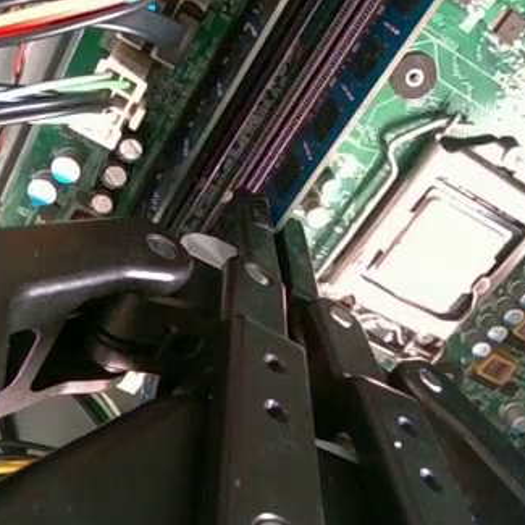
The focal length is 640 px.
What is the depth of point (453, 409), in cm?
11.5
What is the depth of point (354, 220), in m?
0.186
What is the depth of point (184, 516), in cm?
7.3
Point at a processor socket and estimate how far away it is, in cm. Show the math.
Location: (445, 238)
Edges: (375, 311), (506, 171)
Size in the image = sqrt((506 - 375)^2 + (311 - 171)^2) = 192 px
True size ≈ 5.5 cm
Depth = focal length * true size / size in the image = 640 * 5.5 / 192 = 18.3 cm
